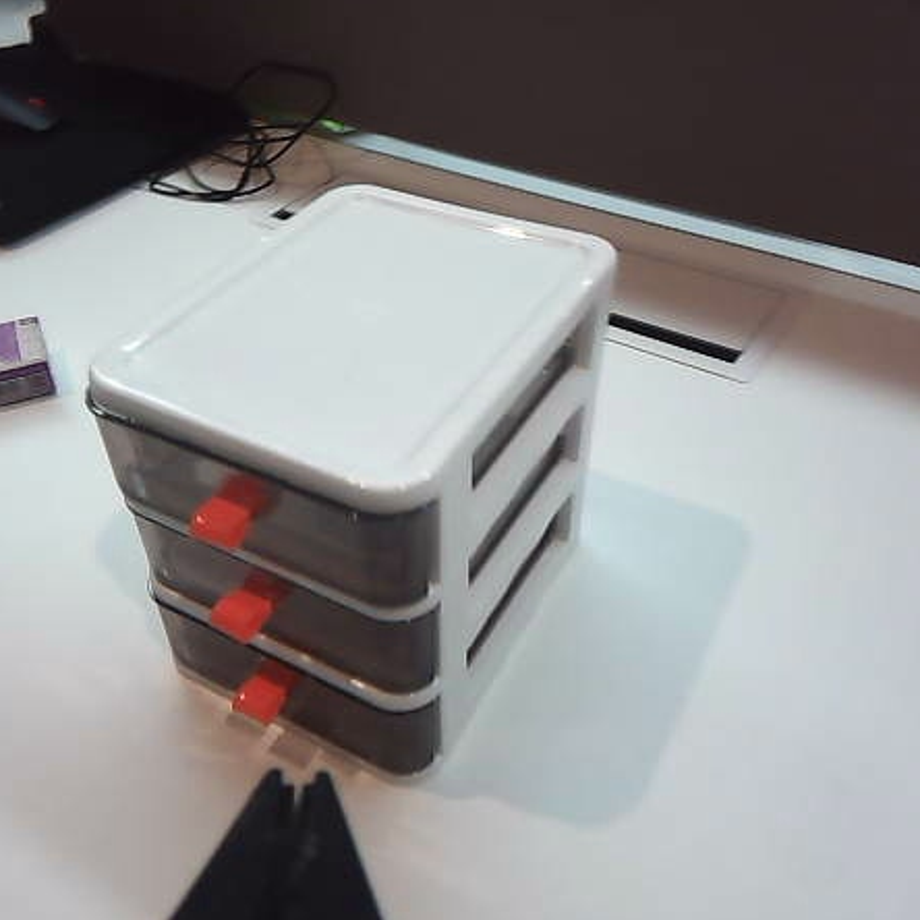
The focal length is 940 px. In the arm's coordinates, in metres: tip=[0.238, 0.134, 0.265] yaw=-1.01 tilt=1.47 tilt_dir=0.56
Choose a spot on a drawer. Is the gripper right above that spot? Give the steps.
Drawer: at (398, 742)
Spot straight below the gripper: below the image
Offset right in the image ≈ 0.006 m
Offset up in the image ≈ 0.158 m
Image right, in the arm's axes = (cos(yaw), sin(yaw)) = (cos(-1.01), sin(-1.01)) = (0.532, -0.847)
Image up, in the arm's axes = (-sin(yaw), cos(yaw)) = (0.847, 0.532)
Move = offset right * image right + offset up * image up = 0.006 * (0.532, -0.847) + 0.158 * (0.847, 0.532) = (0.137, 0.079) m
Goal = tip + move = (0.238, 0.134) + (0.137, 0.079) = (0.375, 0.213) m
Distance to move = sqrt(0.137^2 + 0.079^2) = 0.158 m
Lined up (within 0.02 m)? 0.158 >= 0.02, so no
